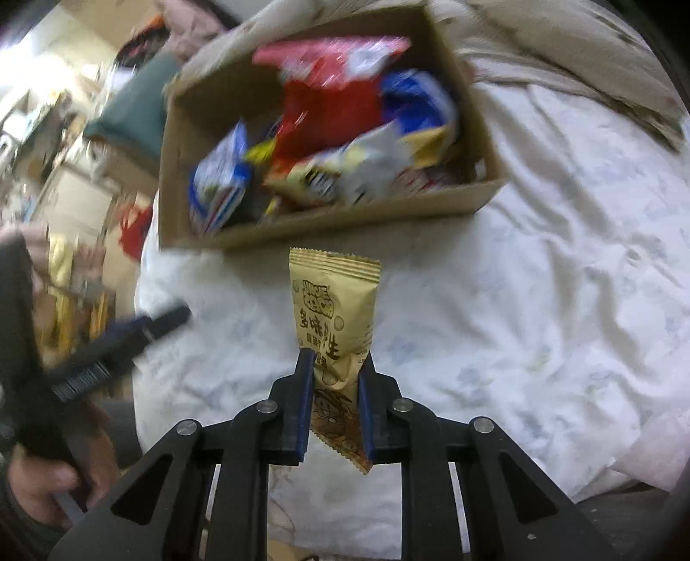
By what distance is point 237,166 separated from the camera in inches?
8.13

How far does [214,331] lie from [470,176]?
0.957ft

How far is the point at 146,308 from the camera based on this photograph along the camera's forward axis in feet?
1.048

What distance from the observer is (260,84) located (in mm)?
224

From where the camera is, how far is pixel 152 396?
0.265m

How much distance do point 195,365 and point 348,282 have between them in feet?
0.813

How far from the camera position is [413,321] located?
20.1cm

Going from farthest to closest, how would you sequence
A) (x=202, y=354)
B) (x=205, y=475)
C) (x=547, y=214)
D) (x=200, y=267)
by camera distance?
(x=200, y=267), (x=202, y=354), (x=547, y=214), (x=205, y=475)

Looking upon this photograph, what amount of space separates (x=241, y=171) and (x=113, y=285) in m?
1.883

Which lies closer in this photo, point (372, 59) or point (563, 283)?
point (372, 59)

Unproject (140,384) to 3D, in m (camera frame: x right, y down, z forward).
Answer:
(-0.295, 0.150, 0.280)

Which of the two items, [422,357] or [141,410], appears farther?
[141,410]

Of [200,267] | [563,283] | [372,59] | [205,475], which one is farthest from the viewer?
[200,267]

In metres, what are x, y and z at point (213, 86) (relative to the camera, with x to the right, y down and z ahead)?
(-0.139, -0.211, 0.205)

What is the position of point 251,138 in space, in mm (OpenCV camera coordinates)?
(-114, -178, 284)

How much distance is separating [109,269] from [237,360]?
207.3 centimetres

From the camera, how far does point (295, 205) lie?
19.3cm

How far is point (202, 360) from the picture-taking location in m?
0.251

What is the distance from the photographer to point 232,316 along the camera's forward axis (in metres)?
0.257

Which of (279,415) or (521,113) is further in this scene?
(521,113)

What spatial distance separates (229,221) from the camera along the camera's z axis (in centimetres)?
23.0

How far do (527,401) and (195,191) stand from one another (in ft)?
1.059

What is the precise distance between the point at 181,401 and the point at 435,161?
1.163 feet
